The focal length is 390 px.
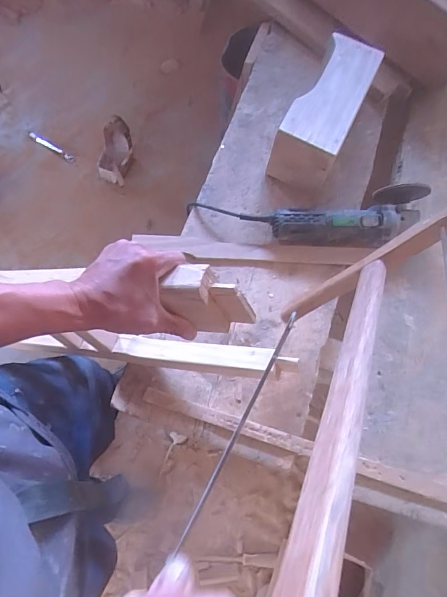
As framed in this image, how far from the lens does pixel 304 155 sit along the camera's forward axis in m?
0.70

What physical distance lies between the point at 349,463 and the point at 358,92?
0.68m

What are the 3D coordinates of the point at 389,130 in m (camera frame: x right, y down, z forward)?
(0.348, -0.353, 0.824)

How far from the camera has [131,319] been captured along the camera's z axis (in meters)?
0.39

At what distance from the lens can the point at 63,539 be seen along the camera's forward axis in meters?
0.38

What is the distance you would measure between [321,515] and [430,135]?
2.763 feet

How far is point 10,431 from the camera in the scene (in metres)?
0.46

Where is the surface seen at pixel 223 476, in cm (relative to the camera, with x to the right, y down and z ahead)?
(0.1, 54.5, 120.5)

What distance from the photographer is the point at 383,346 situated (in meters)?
0.67

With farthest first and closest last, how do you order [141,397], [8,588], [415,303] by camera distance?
[415,303], [141,397], [8,588]

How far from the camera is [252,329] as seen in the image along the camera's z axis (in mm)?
667

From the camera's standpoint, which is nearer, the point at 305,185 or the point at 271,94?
the point at 305,185

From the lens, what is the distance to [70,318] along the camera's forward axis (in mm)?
373

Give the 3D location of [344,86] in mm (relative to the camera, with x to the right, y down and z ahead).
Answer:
(217, -380, 706)

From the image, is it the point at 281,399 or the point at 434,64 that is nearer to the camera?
the point at 281,399

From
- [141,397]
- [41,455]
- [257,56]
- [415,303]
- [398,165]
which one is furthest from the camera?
[257,56]

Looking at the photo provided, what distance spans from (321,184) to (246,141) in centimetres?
19.0

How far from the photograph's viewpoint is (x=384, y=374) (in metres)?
0.65

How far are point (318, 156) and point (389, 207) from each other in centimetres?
15.3

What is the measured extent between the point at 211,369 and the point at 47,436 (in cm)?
22.0

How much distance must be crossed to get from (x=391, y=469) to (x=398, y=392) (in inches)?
4.75

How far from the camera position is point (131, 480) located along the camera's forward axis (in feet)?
3.94

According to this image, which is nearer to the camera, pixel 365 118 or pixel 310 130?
pixel 310 130
